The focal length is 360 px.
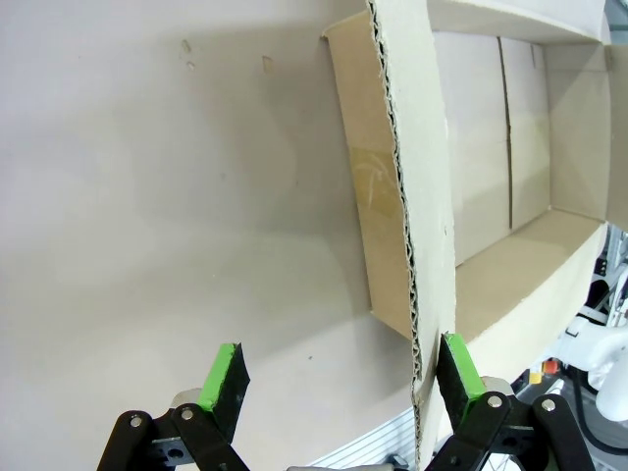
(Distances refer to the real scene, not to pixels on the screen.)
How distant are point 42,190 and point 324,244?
0.214m

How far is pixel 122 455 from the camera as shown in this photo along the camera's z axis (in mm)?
72

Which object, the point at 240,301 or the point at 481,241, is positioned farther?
the point at 481,241

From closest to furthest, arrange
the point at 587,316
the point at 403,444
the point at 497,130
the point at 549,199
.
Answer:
the point at 497,130 → the point at 549,199 → the point at 403,444 → the point at 587,316

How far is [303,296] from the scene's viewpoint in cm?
29.2

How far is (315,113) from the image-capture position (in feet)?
0.833

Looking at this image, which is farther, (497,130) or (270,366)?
(497,130)

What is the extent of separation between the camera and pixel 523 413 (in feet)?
0.270

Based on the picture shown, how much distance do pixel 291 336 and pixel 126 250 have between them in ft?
0.503

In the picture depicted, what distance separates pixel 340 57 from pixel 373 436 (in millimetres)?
659

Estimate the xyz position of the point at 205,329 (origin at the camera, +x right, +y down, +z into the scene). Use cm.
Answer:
(-8.3, 6.8, 25.8)

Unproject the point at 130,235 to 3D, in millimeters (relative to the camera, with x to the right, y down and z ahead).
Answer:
(-121, -4, 215)

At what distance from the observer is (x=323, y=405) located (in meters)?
0.340

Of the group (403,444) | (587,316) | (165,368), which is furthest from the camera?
(587,316)

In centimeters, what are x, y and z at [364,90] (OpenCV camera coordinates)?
(3.4, -10.2, 22.7)

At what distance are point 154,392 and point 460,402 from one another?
0.242m

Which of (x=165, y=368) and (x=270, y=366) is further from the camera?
(x=270, y=366)

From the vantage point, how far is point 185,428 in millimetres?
83

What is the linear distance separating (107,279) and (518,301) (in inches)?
13.33

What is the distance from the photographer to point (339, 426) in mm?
362

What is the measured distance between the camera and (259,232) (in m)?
0.259

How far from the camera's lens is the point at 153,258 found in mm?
226

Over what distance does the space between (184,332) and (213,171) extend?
0.121 m
